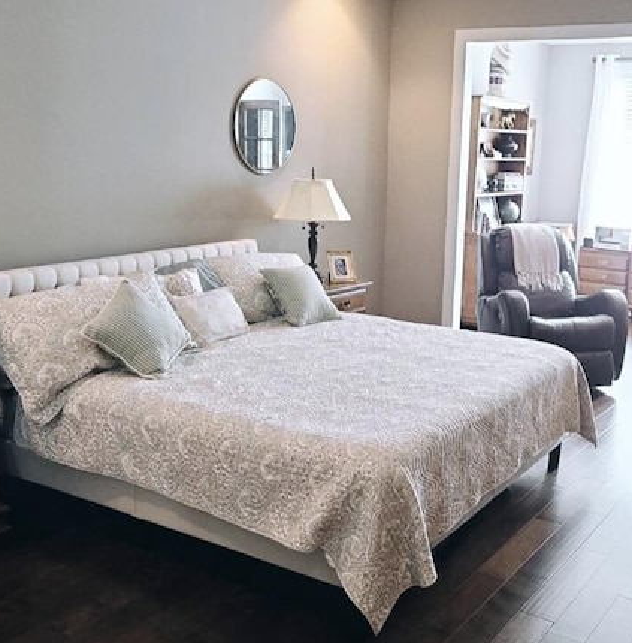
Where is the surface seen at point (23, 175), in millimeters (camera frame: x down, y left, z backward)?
(-638, 1278, -3812)

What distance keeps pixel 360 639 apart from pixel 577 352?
3051 millimetres

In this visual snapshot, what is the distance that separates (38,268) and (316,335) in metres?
1.29

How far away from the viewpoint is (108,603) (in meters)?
2.92

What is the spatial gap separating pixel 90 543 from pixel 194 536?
52 centimetres

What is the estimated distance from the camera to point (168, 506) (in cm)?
311

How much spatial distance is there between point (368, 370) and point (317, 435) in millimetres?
855

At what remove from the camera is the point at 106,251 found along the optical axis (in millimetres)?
4229

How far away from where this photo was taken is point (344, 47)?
221 inches

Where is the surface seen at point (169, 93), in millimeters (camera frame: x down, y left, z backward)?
(-1179, 753, -4447)

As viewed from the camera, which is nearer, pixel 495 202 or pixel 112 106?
pixel 112 106

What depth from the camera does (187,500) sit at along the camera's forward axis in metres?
2.95

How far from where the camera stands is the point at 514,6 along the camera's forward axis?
5406mm

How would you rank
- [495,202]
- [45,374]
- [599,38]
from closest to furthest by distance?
[45,374]
[599,38]
[495,202]

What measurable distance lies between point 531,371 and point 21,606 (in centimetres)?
215

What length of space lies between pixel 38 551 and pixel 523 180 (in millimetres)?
6039

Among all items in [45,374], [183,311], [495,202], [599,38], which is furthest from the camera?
[495,202]

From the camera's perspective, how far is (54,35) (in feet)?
12.6

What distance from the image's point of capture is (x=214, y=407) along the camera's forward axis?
3013mm

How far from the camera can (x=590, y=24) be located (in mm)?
5112

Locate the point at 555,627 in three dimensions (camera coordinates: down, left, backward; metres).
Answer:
(1.02, -0.80, -2.78)

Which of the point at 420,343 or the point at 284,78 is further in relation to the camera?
the point at 284,78

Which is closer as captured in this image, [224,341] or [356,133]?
[224,341]
